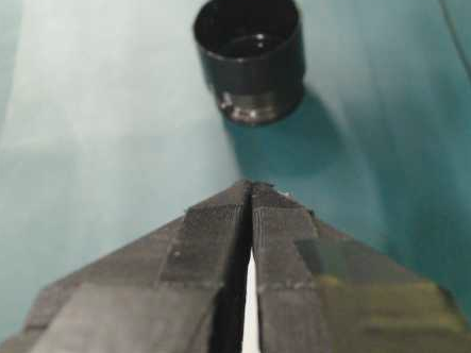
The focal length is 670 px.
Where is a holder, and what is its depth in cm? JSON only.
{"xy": [249, 47], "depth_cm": 48.3}
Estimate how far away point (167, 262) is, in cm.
7.8
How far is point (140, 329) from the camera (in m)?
0.061
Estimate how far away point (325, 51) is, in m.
0.500
